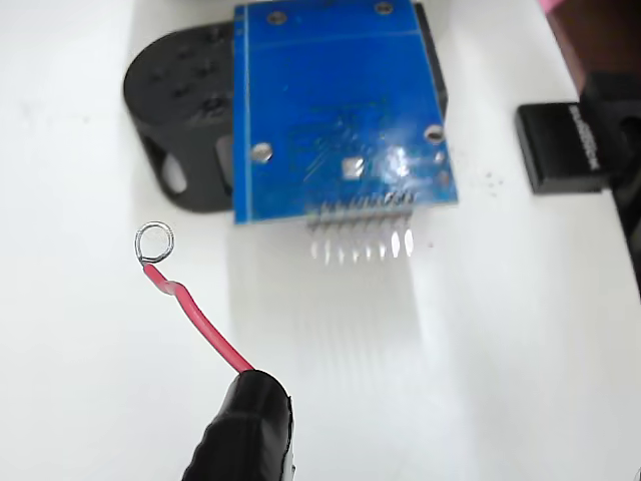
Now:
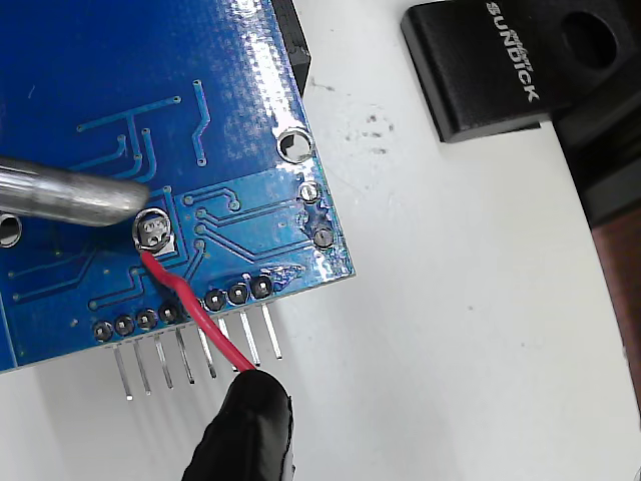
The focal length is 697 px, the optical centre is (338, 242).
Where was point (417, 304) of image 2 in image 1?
[507, 289]
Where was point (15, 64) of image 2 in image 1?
[275, 73]
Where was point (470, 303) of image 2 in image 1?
[543, 294]
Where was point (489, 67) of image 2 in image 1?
[567, 146]
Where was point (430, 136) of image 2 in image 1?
[526, 191]
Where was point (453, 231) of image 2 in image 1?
[536, 248]
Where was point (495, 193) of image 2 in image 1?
[567, 229]
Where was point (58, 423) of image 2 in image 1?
[243, 329]
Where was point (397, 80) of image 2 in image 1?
[507, 153]
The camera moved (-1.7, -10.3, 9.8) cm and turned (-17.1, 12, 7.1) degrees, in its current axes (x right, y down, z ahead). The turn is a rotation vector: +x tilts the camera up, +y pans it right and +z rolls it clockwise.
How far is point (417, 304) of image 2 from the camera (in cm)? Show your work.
Match in image 1: (507, 289)
Lens distortion: small
With the camera's turn undone = (507, 289) rotated by (17.1, -12, -7.1) degrees = (351, 67)
Disparity in y = 67 - 304 = -237 px
Pixels from centre = 67 - 242 = -175 px
Depth = (focal length · move down - pixels from centre · move ahead) / disparity = (697 · (-10.3) - (-175) · 9.8) / (-237) = (-7179.1 - (-1715)) / (-237) = -5464.1 / (-237) = 23.1 cm
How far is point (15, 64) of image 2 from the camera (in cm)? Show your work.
Match in image 1: (275, 73)
Lens distortion: too large to triangulate
Depth ≈ 14.9 cm
